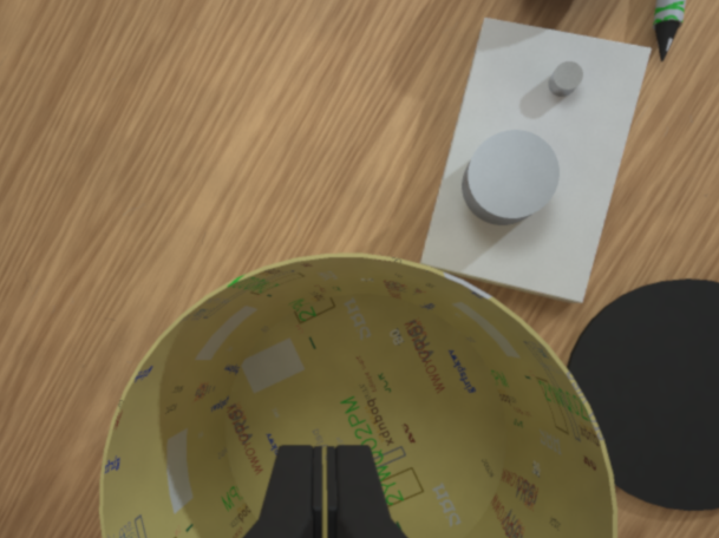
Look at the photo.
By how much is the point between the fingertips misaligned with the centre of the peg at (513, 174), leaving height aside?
103 millimeters
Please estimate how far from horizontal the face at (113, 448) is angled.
89°
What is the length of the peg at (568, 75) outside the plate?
8 millimeters
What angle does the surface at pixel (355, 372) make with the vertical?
90°
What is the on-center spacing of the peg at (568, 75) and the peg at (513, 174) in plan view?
46 millimeters
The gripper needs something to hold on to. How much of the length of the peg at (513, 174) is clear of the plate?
19 millimeters
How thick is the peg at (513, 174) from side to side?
33 millimeters
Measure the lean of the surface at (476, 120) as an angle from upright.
90°
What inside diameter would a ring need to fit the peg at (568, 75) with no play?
11 millimeters
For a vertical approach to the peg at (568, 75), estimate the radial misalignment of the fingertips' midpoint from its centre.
149 millimeters
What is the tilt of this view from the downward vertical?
5°
